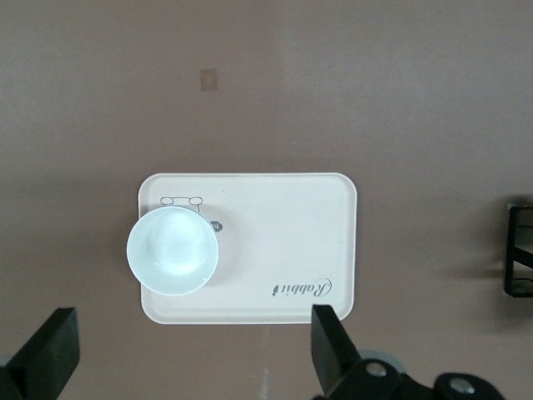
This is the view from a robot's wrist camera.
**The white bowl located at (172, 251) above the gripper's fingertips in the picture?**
yes

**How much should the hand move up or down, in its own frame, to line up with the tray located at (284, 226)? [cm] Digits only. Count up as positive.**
-6.1

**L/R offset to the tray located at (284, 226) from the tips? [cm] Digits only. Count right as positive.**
10.0

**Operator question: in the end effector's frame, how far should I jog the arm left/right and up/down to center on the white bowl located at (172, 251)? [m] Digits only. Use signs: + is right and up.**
(-0.060, -0.093)

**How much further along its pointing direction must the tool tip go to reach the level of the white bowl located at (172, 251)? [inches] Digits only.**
15.0

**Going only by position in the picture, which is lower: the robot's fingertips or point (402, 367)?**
point (402, 367)

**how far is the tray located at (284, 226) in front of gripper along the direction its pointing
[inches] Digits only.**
15.5

